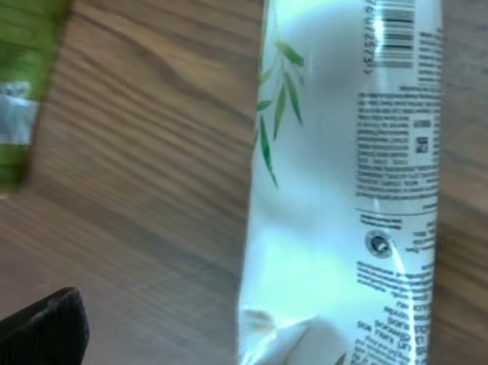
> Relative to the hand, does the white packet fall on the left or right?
right
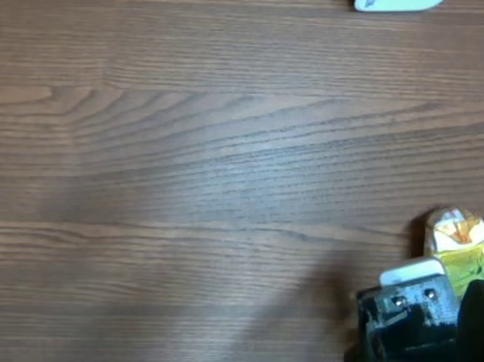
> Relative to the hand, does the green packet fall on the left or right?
right
